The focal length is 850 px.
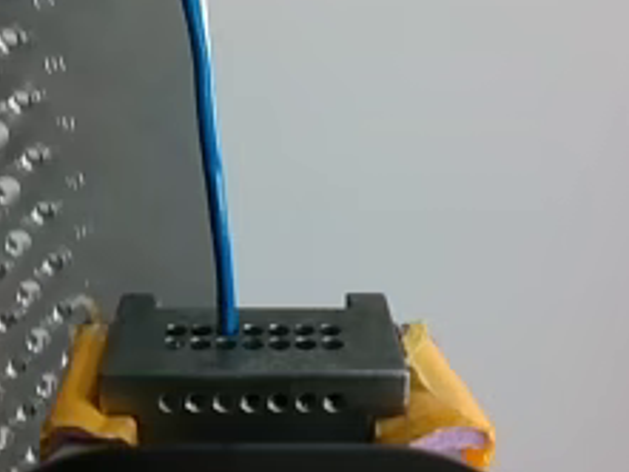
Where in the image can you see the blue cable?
(209, 126)

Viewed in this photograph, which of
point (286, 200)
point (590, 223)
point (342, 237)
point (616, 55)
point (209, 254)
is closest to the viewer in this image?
point (209, 254)

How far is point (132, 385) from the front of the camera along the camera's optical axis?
0.367ft

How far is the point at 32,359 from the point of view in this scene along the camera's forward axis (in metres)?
0.308

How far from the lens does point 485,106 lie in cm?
102.2

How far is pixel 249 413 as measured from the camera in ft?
0.372

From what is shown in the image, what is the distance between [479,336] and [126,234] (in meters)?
0.973

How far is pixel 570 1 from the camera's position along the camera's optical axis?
0.999 m

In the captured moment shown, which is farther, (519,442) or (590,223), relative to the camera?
(519,442)

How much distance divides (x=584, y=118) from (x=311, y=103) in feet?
1.329

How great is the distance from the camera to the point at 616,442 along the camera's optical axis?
135.6 centimetres

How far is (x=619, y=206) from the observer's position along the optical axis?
1.185 m

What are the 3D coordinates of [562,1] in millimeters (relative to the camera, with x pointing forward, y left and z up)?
(993, -276, 263)

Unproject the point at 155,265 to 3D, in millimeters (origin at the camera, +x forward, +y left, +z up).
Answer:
(305, 57, -11)

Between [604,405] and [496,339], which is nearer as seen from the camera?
[496,339]

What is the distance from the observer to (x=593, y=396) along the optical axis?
51.61 inches

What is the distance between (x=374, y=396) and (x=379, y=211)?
0.909 meters

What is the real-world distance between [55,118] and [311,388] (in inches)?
7.56
